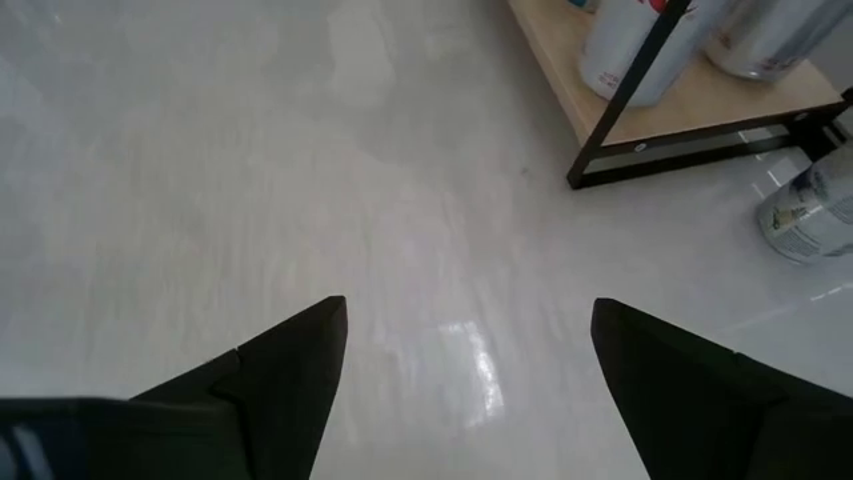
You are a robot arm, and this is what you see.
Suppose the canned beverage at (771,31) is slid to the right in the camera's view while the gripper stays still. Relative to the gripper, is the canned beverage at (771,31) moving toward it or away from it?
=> Away from it
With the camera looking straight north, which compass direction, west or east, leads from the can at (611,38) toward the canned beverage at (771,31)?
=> East
